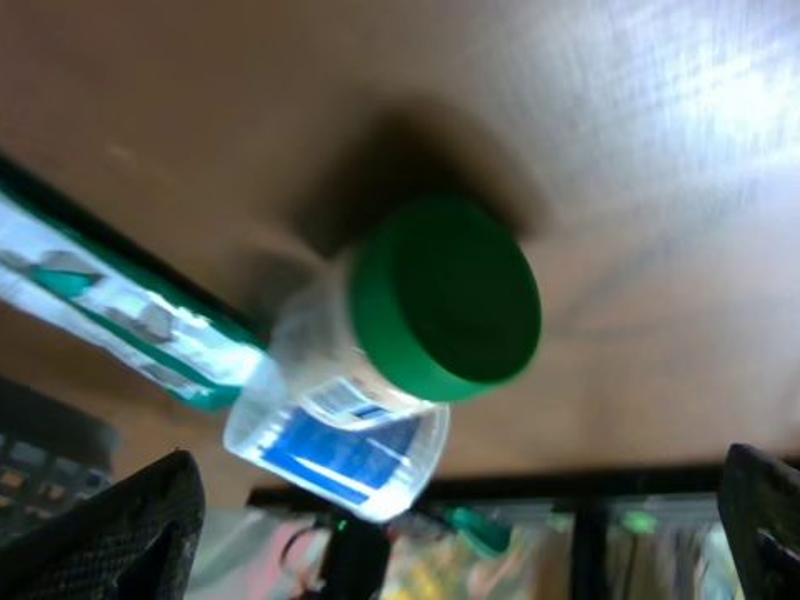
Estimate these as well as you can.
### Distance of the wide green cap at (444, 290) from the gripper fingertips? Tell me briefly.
Roughly 3.4 in.

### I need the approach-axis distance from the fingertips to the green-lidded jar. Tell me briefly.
About 2.8 in, forward only.

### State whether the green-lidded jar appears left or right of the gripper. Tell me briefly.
Going by the photo, left.

